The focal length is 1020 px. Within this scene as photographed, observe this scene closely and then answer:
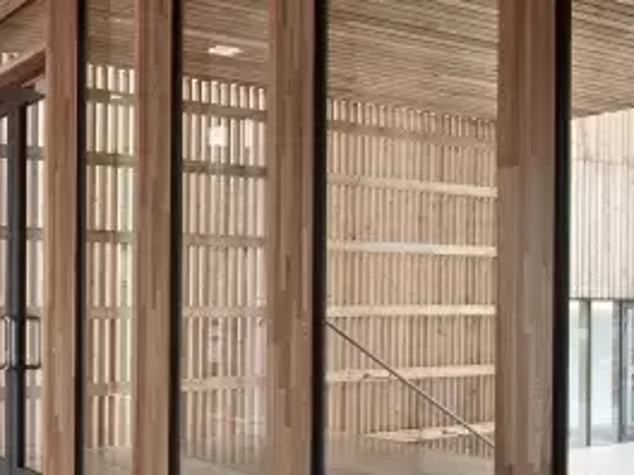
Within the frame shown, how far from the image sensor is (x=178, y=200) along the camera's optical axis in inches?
184

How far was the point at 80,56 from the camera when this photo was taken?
5.49m

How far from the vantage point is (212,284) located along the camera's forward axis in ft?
15.0

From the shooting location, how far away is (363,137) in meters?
4.52

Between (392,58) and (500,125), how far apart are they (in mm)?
1632

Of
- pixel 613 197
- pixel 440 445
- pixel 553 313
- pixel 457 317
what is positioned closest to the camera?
pixel 553 313

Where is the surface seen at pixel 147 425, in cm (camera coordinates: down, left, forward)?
(87, 78, 461)

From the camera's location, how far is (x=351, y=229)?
14.6 feet

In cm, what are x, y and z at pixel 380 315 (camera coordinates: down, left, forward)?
(37, -29, 485)

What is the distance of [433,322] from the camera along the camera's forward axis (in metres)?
4.71

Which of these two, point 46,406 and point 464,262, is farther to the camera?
point 46,406

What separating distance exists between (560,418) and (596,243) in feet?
2.93

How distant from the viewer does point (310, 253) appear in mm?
3810

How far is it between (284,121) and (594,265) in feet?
3.96

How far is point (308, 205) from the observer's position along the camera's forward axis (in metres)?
3.81

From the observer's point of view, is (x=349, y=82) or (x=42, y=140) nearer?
(x=349, y=82)

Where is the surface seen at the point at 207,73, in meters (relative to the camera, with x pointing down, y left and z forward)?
(-0.75, 0.50, 4.68)

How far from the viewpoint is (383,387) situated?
16.3ft

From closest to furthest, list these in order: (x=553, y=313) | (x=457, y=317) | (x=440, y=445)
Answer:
(x=553, y=313) → (x=457, y=317) → (x=440, y=445)

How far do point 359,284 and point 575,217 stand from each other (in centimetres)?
166

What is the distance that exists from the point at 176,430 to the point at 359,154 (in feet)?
4.90

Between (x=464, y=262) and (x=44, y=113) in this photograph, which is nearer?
(x=464, y=262)

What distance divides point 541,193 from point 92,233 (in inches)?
122
